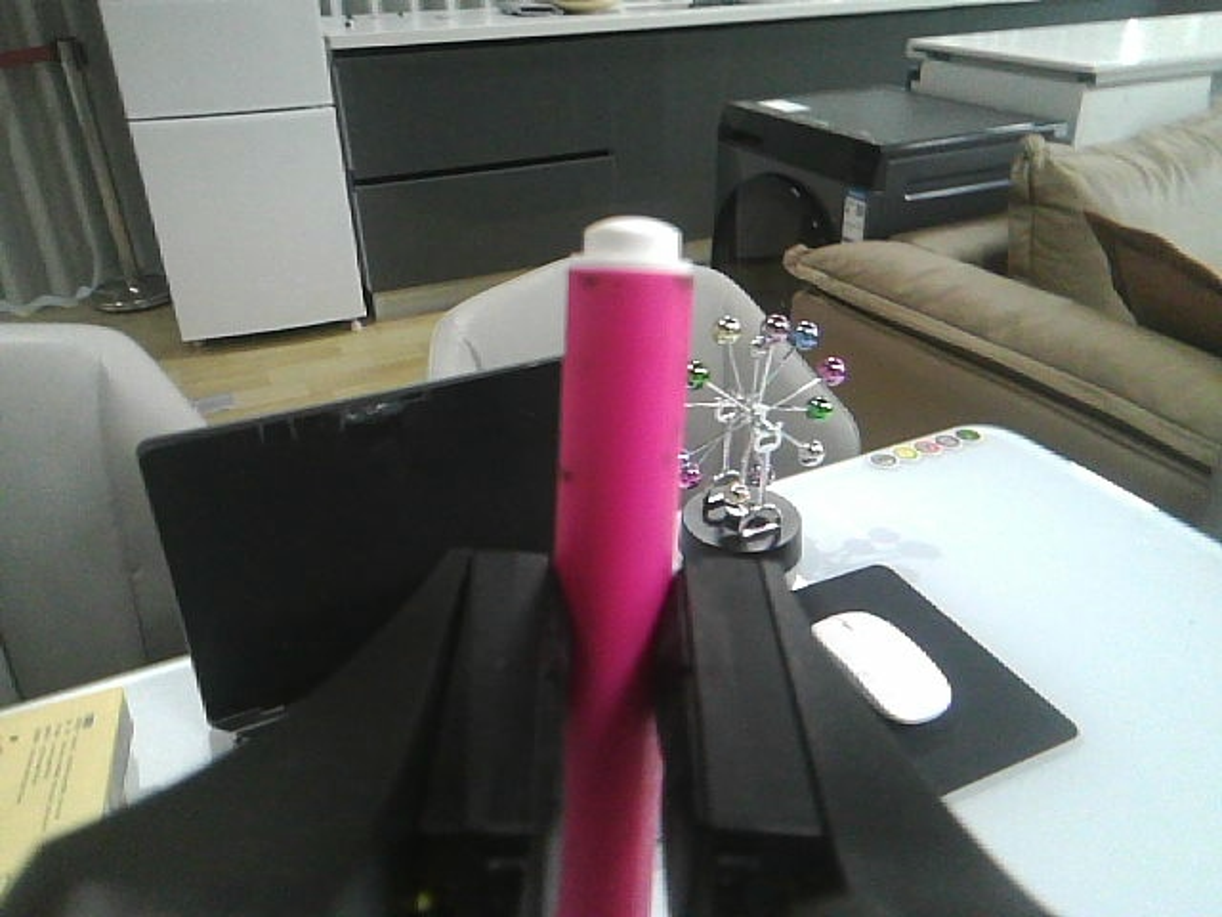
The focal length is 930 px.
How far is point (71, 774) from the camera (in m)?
0.527
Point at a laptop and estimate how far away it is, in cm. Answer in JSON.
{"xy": [302, 520], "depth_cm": 62.3}
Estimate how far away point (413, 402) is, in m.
0.635
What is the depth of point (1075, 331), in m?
1.389
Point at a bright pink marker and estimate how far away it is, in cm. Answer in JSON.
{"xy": [631, 281], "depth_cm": 9.8}
